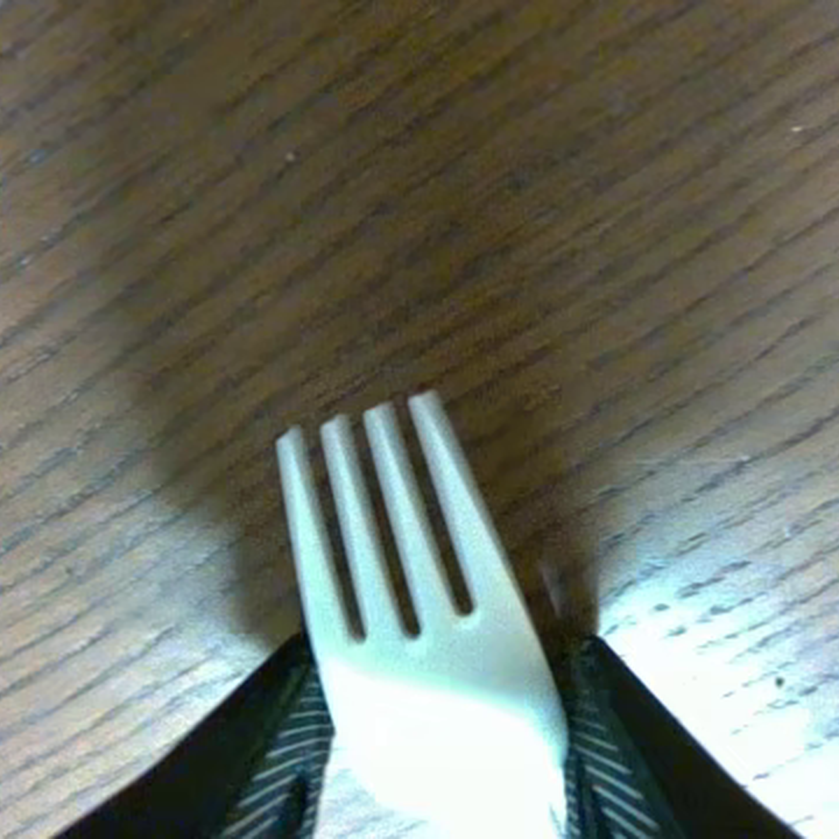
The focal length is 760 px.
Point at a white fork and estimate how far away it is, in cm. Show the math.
Pixel: (441, 698)
Edge pixels: (318, 664), (523, 602)
Apparent size = √((523 − 318)² + (664 − 602)²) = 214 px
True size ≈ 2.5 cm
Depth = focal length × true size ÷ apparent size = 760 × 2.5 ÷ 214 = 8.9 cm
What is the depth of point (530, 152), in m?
0.074
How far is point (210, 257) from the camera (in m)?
0.078
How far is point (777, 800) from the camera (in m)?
0.103
